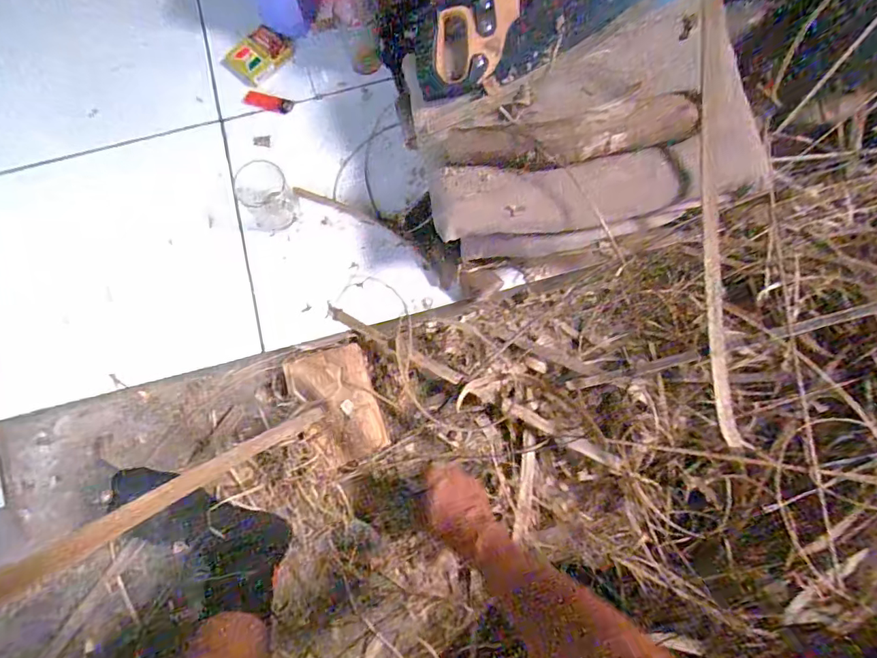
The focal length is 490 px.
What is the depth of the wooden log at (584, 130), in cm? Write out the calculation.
Edges: (441, 148), (699, 119)
Physical size ≈ 30.9 cm
Size in pixels = √((699 - 441)² + (148 - 119)²) = 260 px
Distance = focal length · physical size / size in pixels = 490 · 30.9 / 260 = 58.2 cm
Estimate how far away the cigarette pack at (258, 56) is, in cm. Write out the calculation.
Edges: (237, 78), (286, 37)
Physical size ≈ 10.8 cm
Size in pixels = √((286 - 237)² + (78 - 37)²) = 64 px
Distance = focal length · physical size / size in pixels = 490 · 10.8 / 64 = 82.7 cm
